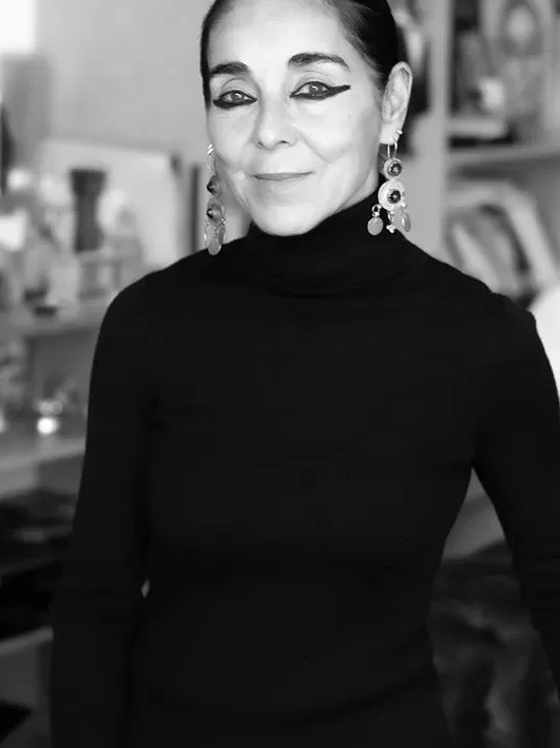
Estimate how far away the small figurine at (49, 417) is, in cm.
269.7
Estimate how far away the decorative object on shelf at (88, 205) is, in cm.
271.3
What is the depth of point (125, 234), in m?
2.723
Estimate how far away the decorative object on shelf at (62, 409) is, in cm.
274.2
